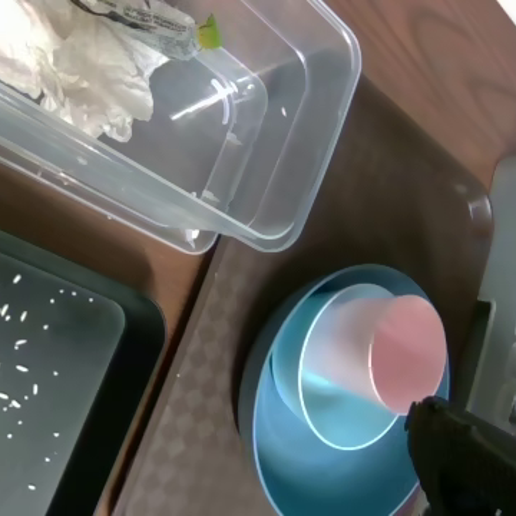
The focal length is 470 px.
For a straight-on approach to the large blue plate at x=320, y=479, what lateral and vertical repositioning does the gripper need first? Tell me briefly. Just 103 millimetres to the right and 254 millimetres down.
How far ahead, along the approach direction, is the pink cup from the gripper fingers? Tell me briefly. 161 millimetres from the fingertips.
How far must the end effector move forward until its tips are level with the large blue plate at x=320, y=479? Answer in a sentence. The large blue plate at x=320, y=479 is 188 millimetres ahead.
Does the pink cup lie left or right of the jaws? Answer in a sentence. I'm going with right.
